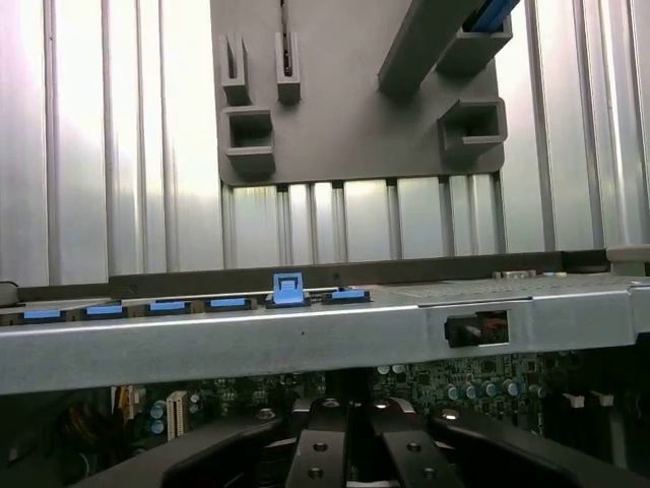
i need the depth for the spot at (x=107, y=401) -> Around 9.0 inches.
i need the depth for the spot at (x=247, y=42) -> Around 11.5 inches.
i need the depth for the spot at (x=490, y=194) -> Around 12.0 inches.
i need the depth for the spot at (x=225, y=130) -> Around 9.9 inches.
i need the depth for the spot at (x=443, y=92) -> Around 11.8 inches.
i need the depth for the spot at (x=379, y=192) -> Around 11.7 inches.
